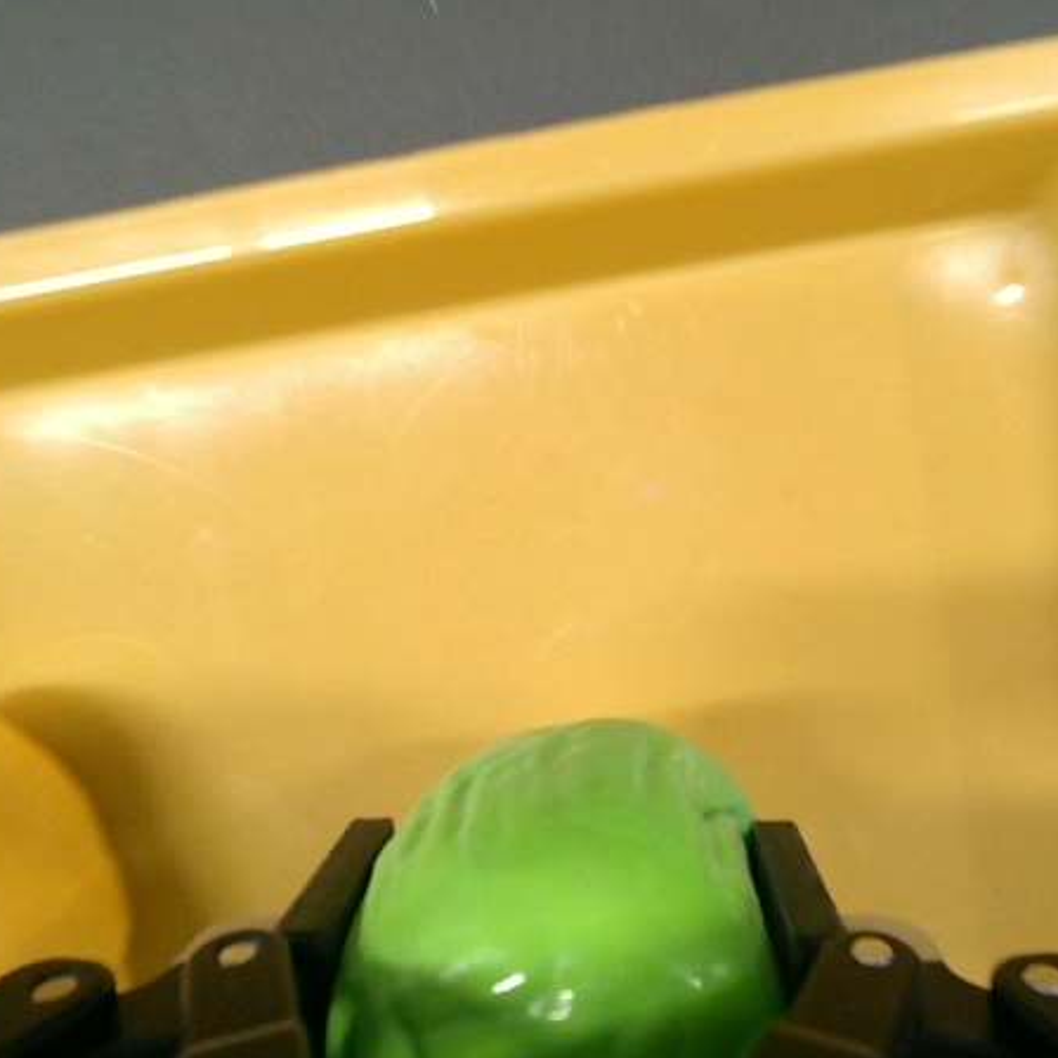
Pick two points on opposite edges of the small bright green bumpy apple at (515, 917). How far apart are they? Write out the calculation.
Real size ≈ 5.6 cm
Endpoints: (355, 917), (761, 917)
Size in the image = 761 - 355 = 406 px
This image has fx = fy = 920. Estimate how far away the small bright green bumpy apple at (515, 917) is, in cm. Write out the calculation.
Depth = focal length * real size / size in the image = 920 * 5.6 / 406 = 12.7 cm
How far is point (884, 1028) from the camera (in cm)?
9.5
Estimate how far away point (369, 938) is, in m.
0.12
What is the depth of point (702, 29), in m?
0.20
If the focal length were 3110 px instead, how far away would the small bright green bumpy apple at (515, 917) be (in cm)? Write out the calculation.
Depth = focal length * real size / size in the image = 3110 * 5.6 / 406 = 42.9 cm
